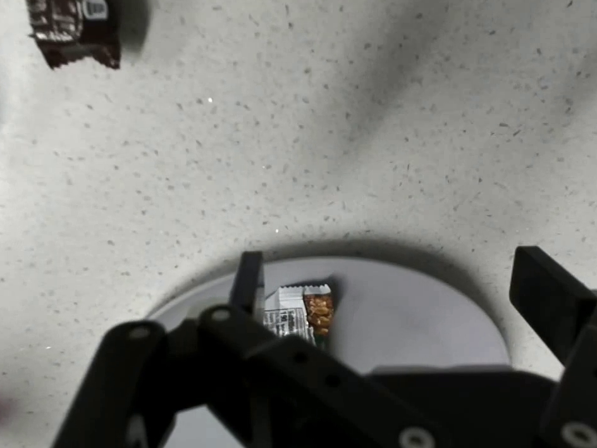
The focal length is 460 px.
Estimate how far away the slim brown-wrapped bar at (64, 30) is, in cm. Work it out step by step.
True span ≈ 3.0 cm
Edge pixels: (33, 30), (117, 30)
Span in pixels = 117 - 33 = 84 px
Depth = focal length · true span / span in pixels = 460 · 3.0 / 84 = 16.4 cm
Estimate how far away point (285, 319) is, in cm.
25.8
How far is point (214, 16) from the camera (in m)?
0.19
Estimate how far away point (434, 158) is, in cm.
23.2
